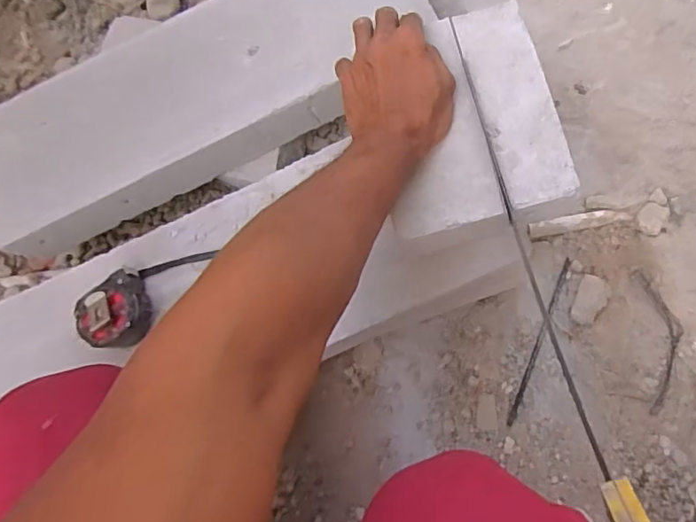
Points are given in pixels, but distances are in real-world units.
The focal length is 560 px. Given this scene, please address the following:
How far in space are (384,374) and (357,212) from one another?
0.36 meters

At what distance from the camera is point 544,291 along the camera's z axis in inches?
24.78

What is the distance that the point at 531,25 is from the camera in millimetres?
675

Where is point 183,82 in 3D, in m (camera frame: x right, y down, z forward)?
(-0.195, -0.224, 0.716)

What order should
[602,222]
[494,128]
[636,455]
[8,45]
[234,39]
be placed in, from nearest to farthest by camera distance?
1. [494,128]
2. [636,455]
3. [602,222]
4. [234,39]
5. [8,45]

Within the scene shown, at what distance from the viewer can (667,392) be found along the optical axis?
0.56m

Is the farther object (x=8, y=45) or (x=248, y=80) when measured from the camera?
(x=8, y=45)

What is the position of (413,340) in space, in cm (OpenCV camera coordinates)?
(8.4, 9.2, 67.4)

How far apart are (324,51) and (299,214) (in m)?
0.38

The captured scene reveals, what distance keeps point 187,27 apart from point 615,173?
22.64 inches

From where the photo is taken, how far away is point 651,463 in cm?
55.4

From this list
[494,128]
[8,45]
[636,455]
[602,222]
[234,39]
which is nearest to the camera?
[494,128]

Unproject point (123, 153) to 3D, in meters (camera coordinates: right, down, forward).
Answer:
(-0.262, -0.135, 0.722)

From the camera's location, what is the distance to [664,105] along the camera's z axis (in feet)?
2.03

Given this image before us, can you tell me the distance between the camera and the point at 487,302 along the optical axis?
660mm

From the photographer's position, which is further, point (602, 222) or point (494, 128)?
point (602, 222)

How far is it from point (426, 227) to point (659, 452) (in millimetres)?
353

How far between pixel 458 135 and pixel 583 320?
0.929 feet

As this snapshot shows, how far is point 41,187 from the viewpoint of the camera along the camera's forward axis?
735 millimetres

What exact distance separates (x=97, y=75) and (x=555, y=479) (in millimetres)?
740

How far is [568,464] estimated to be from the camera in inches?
23.11

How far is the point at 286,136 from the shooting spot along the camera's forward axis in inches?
28.18
